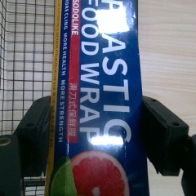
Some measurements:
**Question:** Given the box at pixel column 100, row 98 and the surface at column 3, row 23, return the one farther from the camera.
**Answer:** The surface at column 3, row 23

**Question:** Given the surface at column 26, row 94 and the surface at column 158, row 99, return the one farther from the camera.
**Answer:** The surface at column 158, row 99

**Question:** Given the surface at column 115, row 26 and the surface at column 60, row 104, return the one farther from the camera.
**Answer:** The surface at column 115, row 26

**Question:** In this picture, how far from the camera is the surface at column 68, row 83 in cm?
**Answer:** Roughly 8.5cm

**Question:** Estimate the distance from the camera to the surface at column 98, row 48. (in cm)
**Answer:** Roughly 9.5cm

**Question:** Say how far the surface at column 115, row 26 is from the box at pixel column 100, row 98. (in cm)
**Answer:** Roughly 4.5cm

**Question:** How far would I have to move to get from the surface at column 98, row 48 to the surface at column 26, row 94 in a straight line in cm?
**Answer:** Roughly 16.4cm

